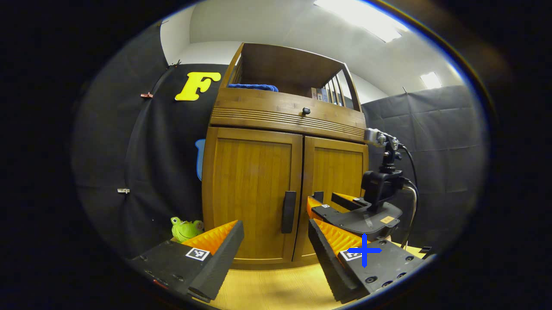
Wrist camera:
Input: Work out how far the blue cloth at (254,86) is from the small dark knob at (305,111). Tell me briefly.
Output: Estimated: 219 millimetres.
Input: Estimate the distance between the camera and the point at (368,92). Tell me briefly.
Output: 1684 millimetres, roughly.
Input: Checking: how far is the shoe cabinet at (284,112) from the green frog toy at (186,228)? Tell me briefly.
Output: Around 594 millimetres.
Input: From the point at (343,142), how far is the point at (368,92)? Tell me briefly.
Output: Looks like 2186 millimetres.
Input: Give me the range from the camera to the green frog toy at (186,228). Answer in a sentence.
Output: The camera is 377 millimetres from the green frog toy at (186,228).
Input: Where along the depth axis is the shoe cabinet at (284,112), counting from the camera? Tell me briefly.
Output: About 405 millimetres.
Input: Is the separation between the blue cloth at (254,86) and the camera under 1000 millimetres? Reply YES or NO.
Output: YES.
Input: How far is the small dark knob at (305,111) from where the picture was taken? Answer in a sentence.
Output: It's roughly 396 millimetres from the lens.
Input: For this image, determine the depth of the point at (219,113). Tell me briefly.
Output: Roughly 361 millimetres from the viewpoint.
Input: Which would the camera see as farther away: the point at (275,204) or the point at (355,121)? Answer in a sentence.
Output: The point at (355,121) is further away.
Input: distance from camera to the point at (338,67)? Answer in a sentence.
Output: It's 587 millimetres away.
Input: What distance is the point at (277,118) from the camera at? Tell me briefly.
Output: Roughly 397 millimetres from the viewpoint.
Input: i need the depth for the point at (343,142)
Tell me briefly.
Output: Around 427 millimetres.
